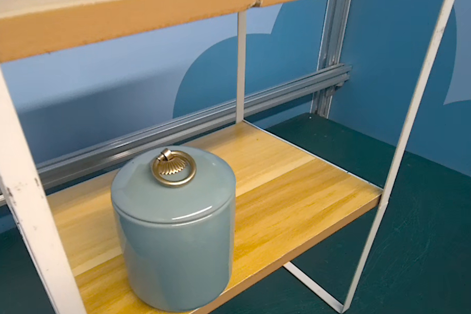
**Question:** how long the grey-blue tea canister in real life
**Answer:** 94 millimetres

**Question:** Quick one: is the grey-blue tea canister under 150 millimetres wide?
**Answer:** yes

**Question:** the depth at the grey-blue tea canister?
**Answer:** 186 millimetres

